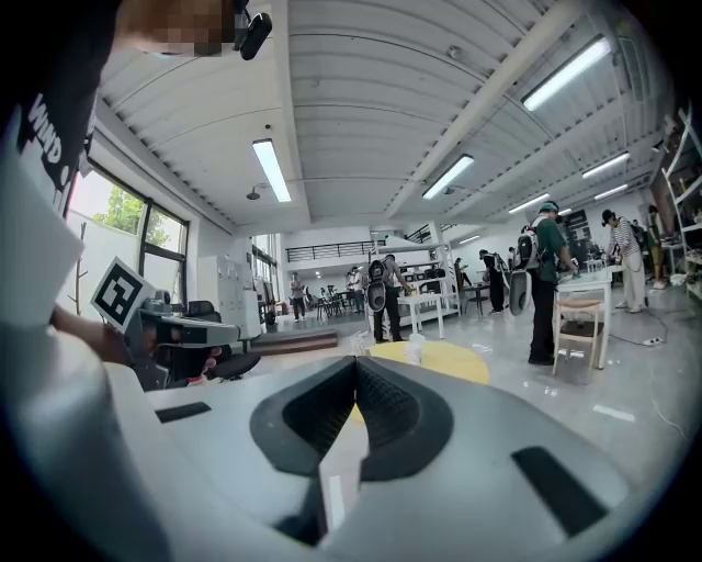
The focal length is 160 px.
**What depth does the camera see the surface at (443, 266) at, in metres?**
3.915 m

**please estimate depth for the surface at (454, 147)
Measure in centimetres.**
189.1 cm

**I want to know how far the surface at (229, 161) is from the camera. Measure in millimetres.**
1639 mm

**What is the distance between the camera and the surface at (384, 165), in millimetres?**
2318 mm

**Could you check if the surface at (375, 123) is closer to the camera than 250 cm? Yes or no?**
Yes

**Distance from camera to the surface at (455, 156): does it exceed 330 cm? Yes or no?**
No

